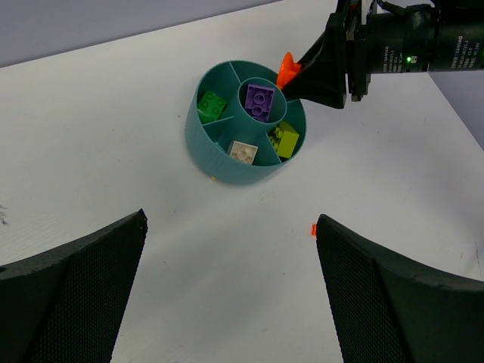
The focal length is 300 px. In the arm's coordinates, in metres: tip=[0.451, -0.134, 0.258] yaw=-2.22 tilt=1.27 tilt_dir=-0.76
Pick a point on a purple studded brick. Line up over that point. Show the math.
Purple studded brick: at (261, 101)
Spot straight below the gripper: (171, 264)
Error right in the picture ≈ 0.075 m
Error up in the picture ≈ 0.181 m
Picture right, in the arm's axes = (cos(yaw), sin(yaw)) = (cos(-2.22), sin(-2.22)) = (-0.605, -0.797)
Picture up, in the arm's axes = (-sin(yaw), cos(yaw)) = (0.797, -0.605)
Move = error right × picture right + error up × picture up = 0.075 × (-0.605, -0.797) + 0.181 × (0.797, -0.605) = (0.099, -0.169) m
Target = tip + move = (0.451, -0.134) + (0.099, -0.169) = (0.550, -0.303) m
Distance to move = √(0.099² + (-0.169)²) = 0.196 m
Lined up already (within 0.02 m)? 0.196 ≥ 0.02, so no
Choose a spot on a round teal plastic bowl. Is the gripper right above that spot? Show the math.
Round teal plastic bowl: at (227, 165)
Spot straight below the gripper: (171, 264)
Error right in the picture ≈ 0.046 m
Error up in the picture ≈ 0.109 m
Picture right, in the arm's axes = (cos(yaw), sin(yaw)) = (cos(-2.22), sin(-2.22)) = (-0.605, -0.797)
Picture up, in the arm's axes = (-sin(yaw), cos(yaw)) = (0.797, -0.605)
Move = error right × picture right + error up × picture up = 0.046 × (-0.605, -0.797) + 0.109 × (0.797, -0.605) = (0.059, -0.103) m
Target = tip + move = (0.451, -0.134) + (0.059, -0.103) = (0.510, -0.237) m
Distance to move = √(0.059² + (-0.103)²) = 0.119 m
Lined up (within 0.02 m)? 0.119 ≥ 0.02, so no
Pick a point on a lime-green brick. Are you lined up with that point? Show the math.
Lime-green brick: at (283, 138)
Spot straight below the gripper: (171, 264)
Error right in the picture ≈ 0.105 m
Error up in the picture ≈ 0.140 m
Picture right, in the arm's axes = (cos(yaw), sin(yaw)) = (cos(-2.22), sin(-2.22)) = (-0.605, -0.797)
Picture up, in the arm's axes = (-sin(yaw), cos(yaw)) = (0.797, -0.605)
Move = error right × picture right + error up × picture up = 0.105 × (-0.605, -0.797) + 0.140 × (0.797, -0.605) = (0.048, -0.168) m
Target = tip + move = (0.451, -0.134) + (0.048, -0.168) = (0.499, -0.302) m
Distance to move = √(0.048² + (-0.168)²) = 0.175 m
Lined up (within 0.02 m)? 0.175 ≥ 0.02, so no
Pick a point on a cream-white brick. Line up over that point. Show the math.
Cream-white brick: at (243, 152)
Spot straight below the gripper: (171, 264)
Error right in the picture ≈ 0.069 m
Error up in the picture ≈ 0.133 m
Picture right, in the arm's axes = (cos(yaw), sin(yaw)) = (cos(-2.22), sin(-2.22)) = (-0.605, -0.797)
Picture up, in the arm's axes = (-sin(yaw), cos(yaw)) = (0.797, -0.605)
Move = error right × picture right + error up × picture up = 0.069 × (-0.605, -0.797) + 0.133 × (0.797, -0.605) = (0.064, -0.135) m
Target = tip + move = (0.451, -0.134) + (0.064, -0.135) = (0.515, -0.269) m
Distance to move = √(0.064² + (-0.135)²) = 0.149 m
Lined up already (within 0.02 m)? 0.149 ≥ 0.02, so no
